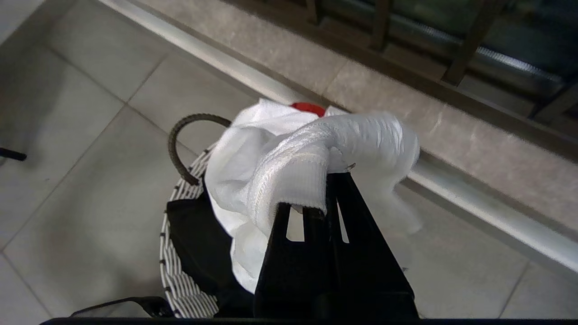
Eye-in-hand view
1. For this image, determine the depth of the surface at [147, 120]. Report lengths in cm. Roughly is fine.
96 cm
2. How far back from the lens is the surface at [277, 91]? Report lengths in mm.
776 mm
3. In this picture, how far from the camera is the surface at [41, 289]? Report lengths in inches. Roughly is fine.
34 in
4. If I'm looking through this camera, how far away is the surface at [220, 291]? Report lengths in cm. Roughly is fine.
45 cm
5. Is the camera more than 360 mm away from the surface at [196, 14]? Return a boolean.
True
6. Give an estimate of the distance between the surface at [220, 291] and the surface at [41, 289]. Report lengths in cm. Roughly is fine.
76 cm
